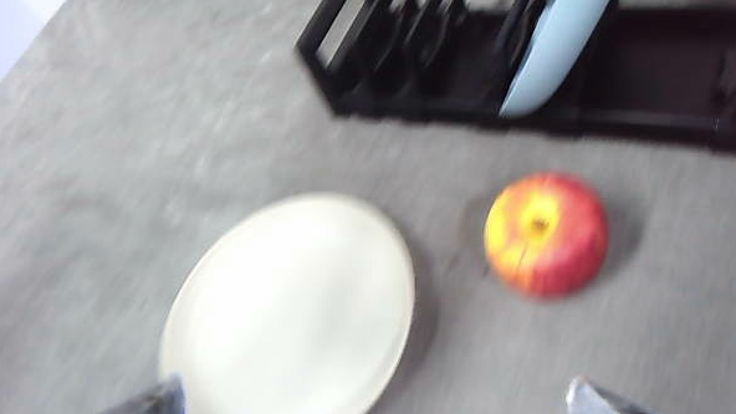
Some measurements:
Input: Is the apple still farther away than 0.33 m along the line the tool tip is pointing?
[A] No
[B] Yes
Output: [A] No
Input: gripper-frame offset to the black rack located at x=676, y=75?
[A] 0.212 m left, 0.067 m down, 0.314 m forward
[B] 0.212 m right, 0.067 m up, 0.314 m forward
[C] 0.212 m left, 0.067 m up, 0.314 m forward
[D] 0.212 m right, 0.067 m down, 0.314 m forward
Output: [B] 0.212 m right, 0.067 m up, 0.314 m forward
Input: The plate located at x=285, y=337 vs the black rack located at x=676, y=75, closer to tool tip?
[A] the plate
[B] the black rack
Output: [A] the plate
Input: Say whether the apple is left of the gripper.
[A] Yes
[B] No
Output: [B] No
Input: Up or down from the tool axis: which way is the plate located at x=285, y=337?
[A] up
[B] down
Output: [B] down
